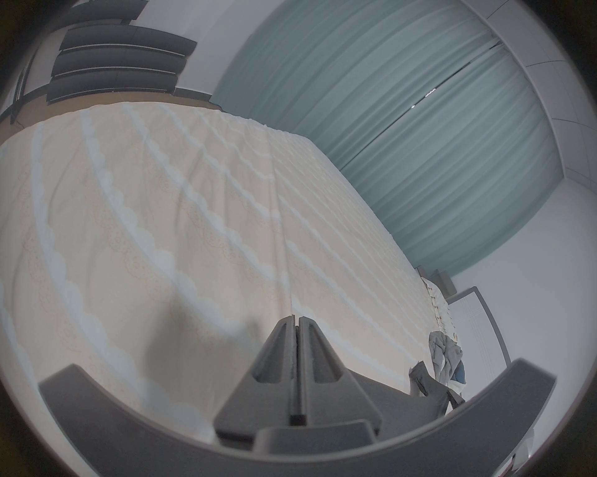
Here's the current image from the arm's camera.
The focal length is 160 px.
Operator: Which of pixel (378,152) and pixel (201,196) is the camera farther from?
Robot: Pixel (378,152).
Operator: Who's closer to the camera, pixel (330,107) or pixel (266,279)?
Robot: Pixel (266,279).
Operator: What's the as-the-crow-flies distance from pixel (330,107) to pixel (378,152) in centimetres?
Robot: 55.9 cm.
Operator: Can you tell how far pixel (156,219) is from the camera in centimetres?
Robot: 12.2 cm.
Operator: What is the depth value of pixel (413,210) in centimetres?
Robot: 122.9 cm.
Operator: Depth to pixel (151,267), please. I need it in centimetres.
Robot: 10.0 cm.
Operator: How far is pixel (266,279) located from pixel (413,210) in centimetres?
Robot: 152.5 cm.
